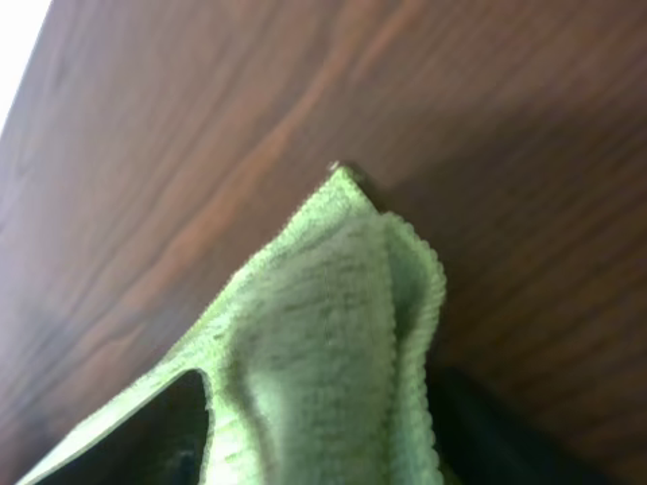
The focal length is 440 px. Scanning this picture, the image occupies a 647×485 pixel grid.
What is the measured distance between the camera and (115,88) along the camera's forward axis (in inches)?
9.72

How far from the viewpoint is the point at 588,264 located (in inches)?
3.18

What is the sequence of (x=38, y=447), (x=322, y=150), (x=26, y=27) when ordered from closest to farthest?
(x=322, y=150), (x=38, y=447), (x=26, y=27)

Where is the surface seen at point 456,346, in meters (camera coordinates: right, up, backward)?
(0.029, -0.023, -0.096)

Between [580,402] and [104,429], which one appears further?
[104,429]

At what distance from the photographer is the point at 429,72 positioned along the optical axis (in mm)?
108

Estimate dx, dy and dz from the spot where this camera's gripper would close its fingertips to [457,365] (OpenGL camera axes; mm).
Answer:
(30, 8, -1)

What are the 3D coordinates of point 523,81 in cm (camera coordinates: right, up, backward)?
(4.2, 3.4, -9.2)

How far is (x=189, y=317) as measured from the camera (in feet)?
0.556

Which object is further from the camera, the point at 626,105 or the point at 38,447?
the point at 38,447

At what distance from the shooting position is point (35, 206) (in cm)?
32.8

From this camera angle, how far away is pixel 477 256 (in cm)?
9.5

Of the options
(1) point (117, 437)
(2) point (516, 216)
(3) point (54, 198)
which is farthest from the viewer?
(3) point (54, 198)

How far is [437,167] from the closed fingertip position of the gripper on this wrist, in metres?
0.060

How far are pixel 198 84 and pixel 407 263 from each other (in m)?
0.131

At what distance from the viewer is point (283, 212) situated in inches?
5.46

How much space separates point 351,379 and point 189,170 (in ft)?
0.419

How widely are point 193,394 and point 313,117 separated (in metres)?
0.086

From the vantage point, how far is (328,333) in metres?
0.085

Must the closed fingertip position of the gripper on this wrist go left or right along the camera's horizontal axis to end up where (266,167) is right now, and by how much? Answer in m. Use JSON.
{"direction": "left", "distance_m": 0.018}

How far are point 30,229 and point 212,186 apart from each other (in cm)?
24.8

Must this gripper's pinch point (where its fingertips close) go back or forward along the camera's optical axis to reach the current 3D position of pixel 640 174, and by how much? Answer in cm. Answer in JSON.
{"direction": "back", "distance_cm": 1.8}

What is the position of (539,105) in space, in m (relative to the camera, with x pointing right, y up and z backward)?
(0.044, 0.028, -0.089)

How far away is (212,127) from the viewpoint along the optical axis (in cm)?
17.2

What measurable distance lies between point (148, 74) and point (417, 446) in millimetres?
211

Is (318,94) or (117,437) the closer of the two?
(117,437)

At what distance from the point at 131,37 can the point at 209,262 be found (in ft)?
0.514
